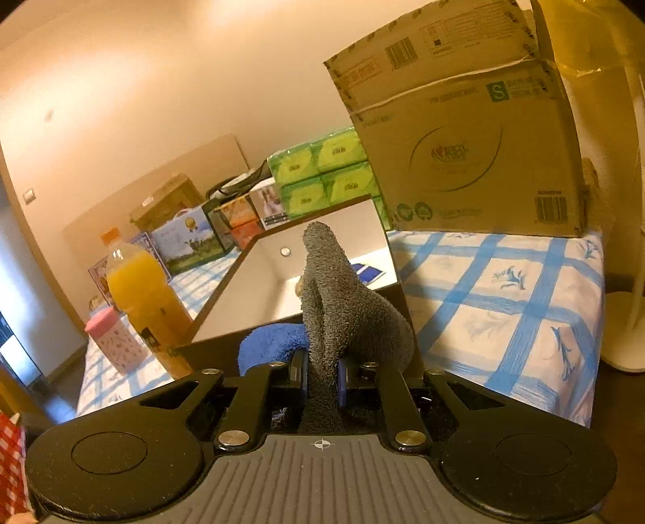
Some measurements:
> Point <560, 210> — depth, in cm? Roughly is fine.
Approx. 35 cm.
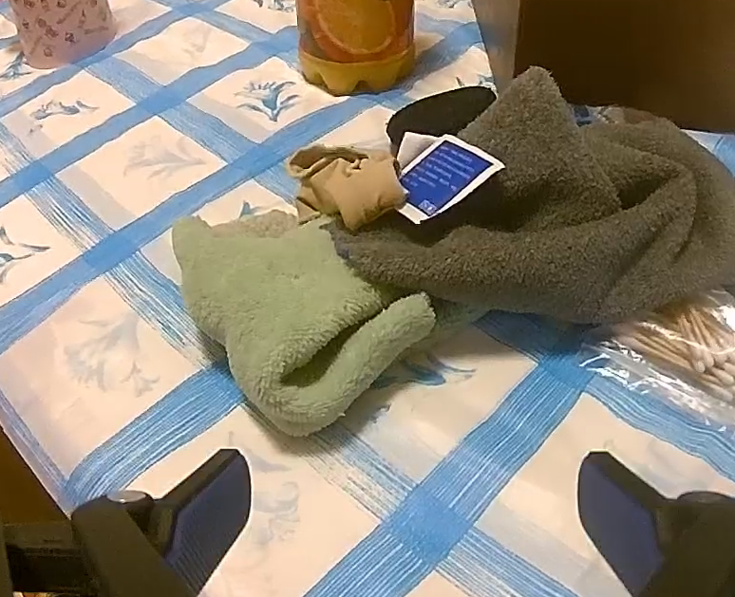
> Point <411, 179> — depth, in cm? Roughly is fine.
Approx. 34 cm.
